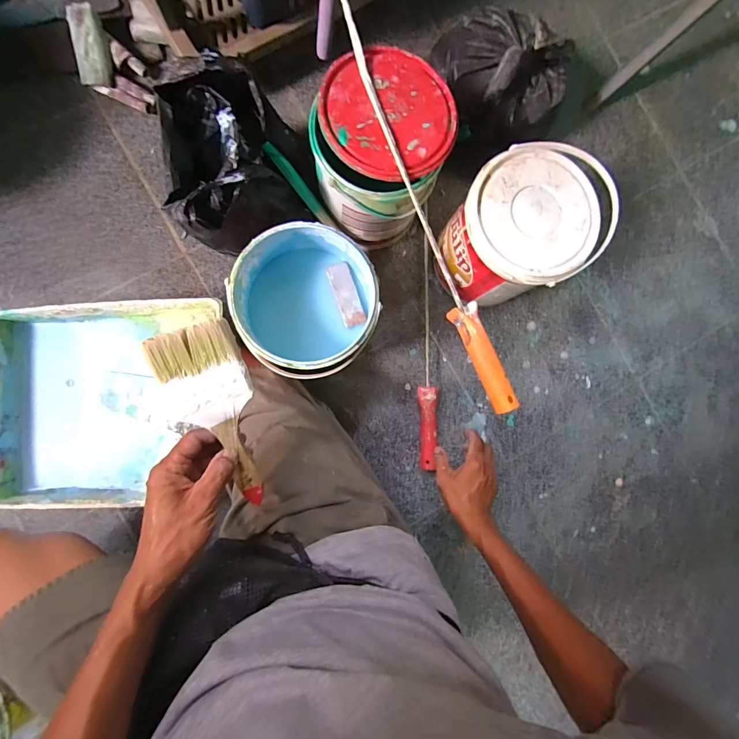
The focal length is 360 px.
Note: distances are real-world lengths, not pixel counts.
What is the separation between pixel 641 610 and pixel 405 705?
2.312ft

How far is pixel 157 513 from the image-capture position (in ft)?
0.949

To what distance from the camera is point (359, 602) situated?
333 mm

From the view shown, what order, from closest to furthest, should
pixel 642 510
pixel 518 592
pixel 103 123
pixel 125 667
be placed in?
1. pixel 125 667
2. pixel 518 592
3. pixel 103 123
4. pixel 642 510

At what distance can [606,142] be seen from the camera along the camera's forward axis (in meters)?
0.722

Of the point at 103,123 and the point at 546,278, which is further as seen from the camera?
the point at 103,123

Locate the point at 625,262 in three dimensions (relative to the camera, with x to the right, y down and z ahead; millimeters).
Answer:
(502, -211, 714)

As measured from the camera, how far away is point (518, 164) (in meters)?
0.492

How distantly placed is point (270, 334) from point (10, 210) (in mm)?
508

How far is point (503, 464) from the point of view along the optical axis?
0.667m

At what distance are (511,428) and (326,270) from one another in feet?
1.434

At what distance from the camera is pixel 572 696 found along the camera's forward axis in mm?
341

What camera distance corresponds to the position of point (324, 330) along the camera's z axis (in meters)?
0.545

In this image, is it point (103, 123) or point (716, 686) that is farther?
point (716, 686)

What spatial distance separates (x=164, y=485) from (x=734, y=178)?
3.705ft

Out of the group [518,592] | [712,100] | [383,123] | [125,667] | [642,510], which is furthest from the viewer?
[712,100]

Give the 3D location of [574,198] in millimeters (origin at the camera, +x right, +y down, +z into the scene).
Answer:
(283, -236, 501)

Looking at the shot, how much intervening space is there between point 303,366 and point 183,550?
0.234 metres

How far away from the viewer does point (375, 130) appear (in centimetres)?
46.5

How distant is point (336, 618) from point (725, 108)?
1.184 meters

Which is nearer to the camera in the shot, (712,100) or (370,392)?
(370,392)

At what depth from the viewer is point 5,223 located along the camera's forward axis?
23.79 inches

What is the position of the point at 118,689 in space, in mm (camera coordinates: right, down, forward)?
(-183, 233, 264)
